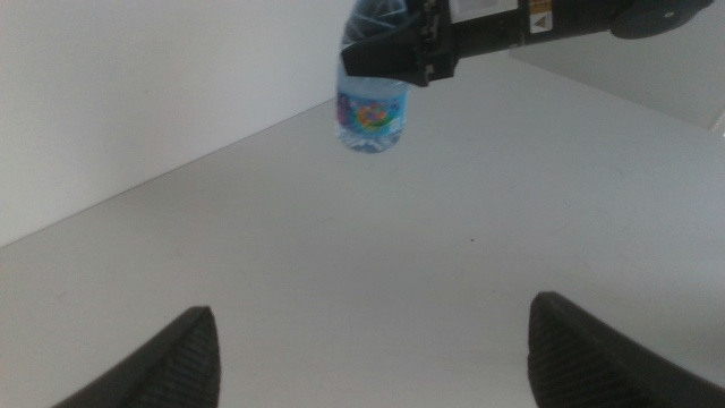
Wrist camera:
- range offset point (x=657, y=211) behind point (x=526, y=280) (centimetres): 9.0
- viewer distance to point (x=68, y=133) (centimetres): 52.2
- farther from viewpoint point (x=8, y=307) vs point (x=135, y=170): point (x=135, y=170)
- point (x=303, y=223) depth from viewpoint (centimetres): 55.5
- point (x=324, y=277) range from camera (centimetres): 49.9
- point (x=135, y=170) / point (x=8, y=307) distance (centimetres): 19.2
